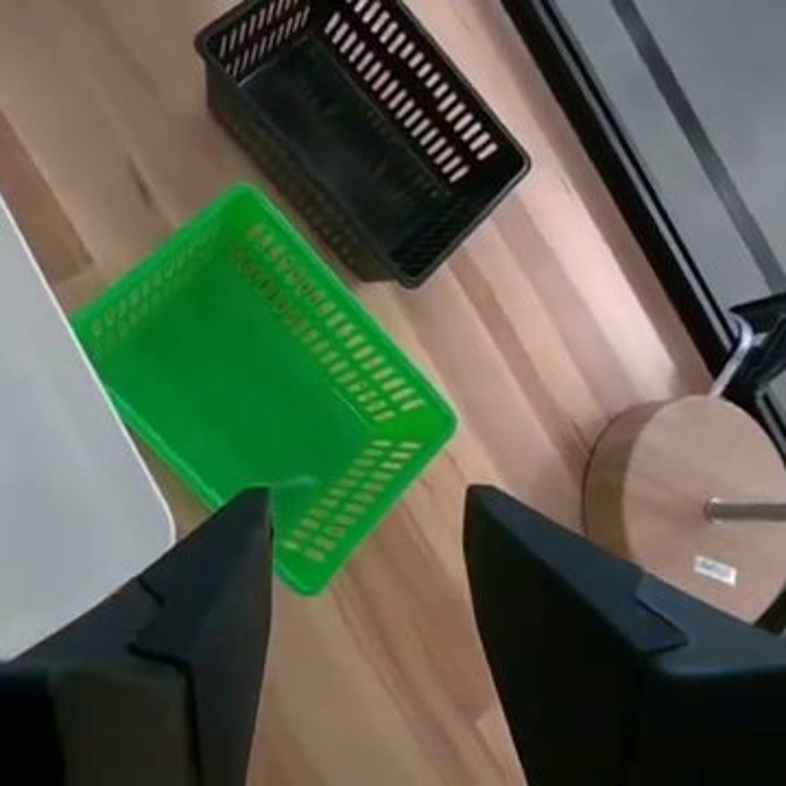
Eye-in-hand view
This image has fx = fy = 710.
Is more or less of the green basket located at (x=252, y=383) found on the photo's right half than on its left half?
less
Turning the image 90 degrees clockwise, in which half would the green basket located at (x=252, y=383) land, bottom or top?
top
